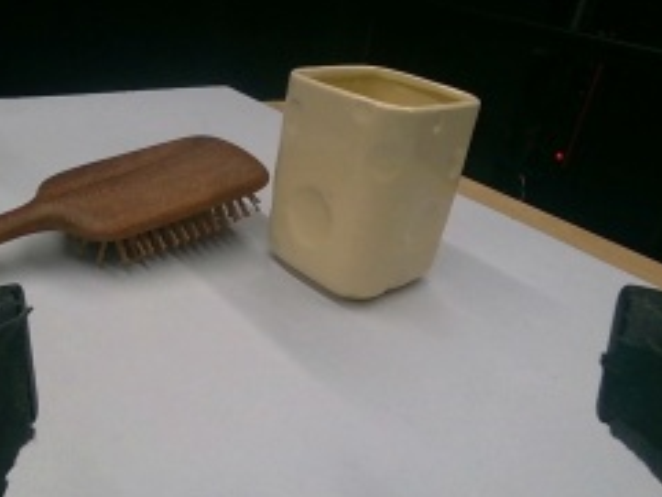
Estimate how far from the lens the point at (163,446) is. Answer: 8.4 inches
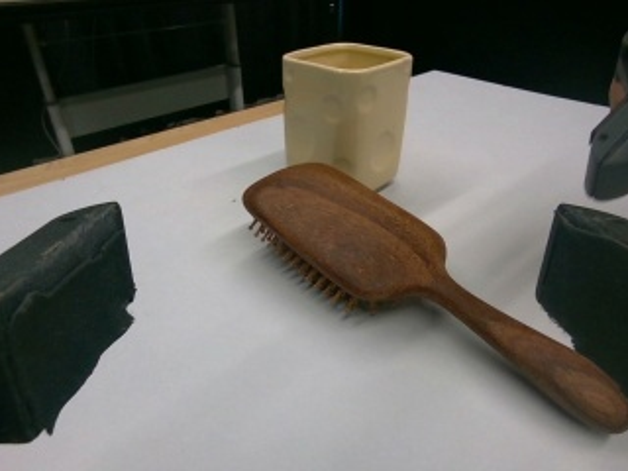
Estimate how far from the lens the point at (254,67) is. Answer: 87.6 inches
